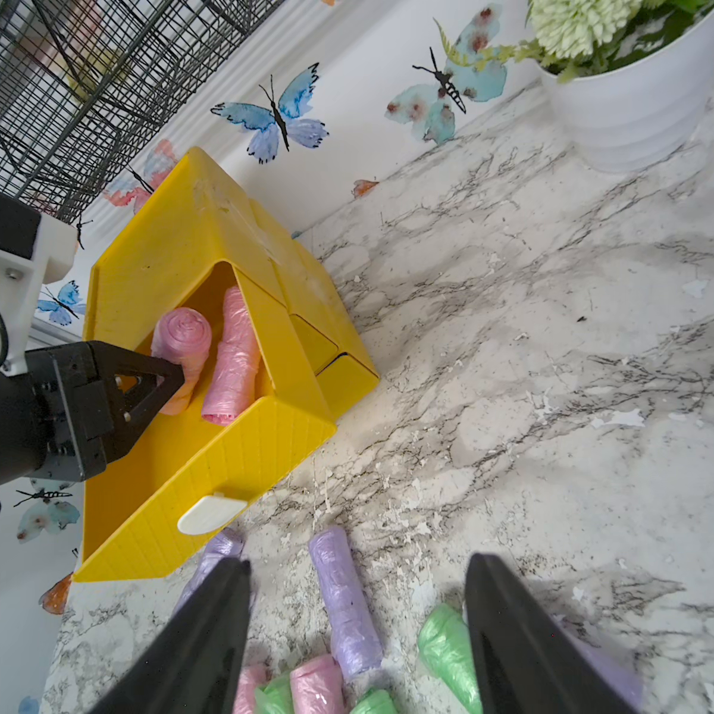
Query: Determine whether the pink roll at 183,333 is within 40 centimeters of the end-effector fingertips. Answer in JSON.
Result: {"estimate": true}
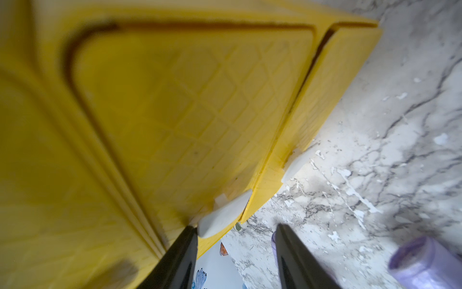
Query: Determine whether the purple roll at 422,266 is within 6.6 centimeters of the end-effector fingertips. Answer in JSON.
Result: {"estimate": false}
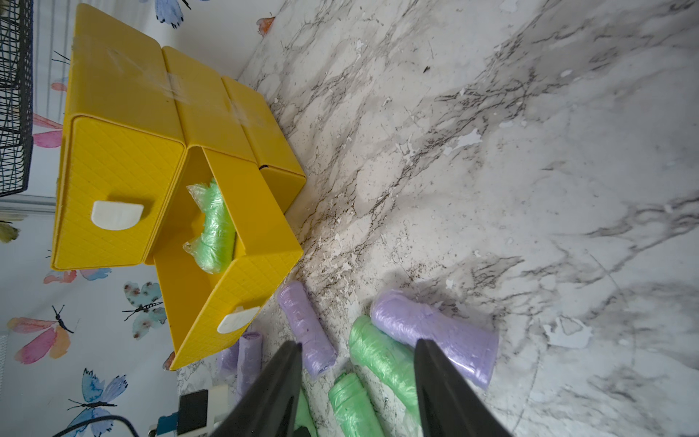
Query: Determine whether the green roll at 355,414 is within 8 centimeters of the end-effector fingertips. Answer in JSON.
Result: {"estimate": false}
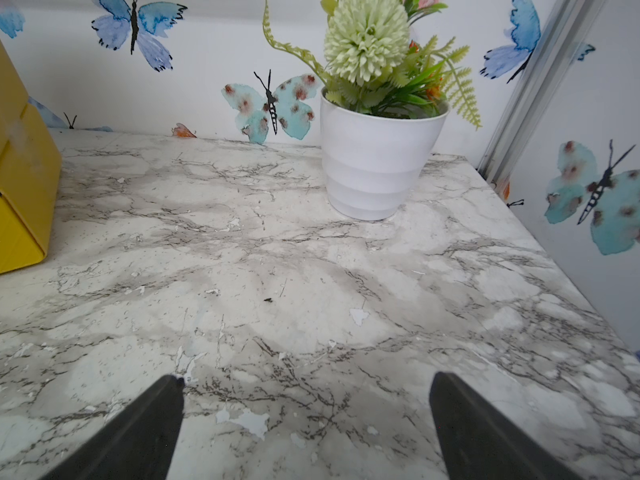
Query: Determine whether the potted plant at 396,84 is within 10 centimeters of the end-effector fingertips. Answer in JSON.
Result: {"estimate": false}
